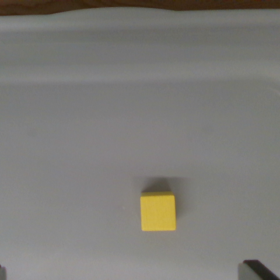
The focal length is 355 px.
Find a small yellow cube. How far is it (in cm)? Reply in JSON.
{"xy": [158, 212], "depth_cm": 45.4}
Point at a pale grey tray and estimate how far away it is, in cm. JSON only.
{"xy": [109, 116], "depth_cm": 49.9}
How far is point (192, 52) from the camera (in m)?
0.495
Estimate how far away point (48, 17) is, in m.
0.494
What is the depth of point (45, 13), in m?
0.507
